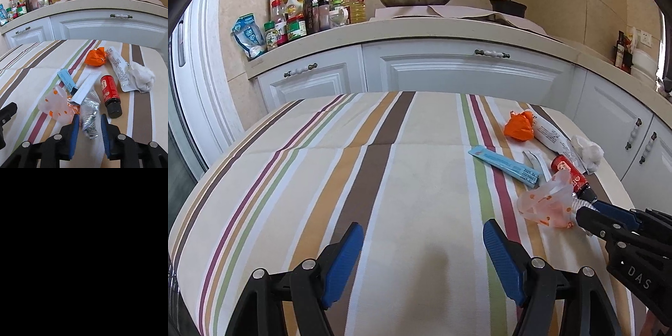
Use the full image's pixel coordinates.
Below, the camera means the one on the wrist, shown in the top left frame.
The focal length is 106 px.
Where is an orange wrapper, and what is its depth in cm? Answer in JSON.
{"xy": [96, 57], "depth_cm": 20.8}
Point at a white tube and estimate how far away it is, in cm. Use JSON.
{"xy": [119, 67], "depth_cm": 19.0}
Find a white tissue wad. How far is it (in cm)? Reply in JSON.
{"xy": [142, 78], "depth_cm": 15.4}
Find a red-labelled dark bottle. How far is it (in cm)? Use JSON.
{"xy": [110, 93], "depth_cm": 14.9}
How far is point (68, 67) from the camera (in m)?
0.244
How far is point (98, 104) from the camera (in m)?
0.149
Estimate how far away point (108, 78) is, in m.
0.170
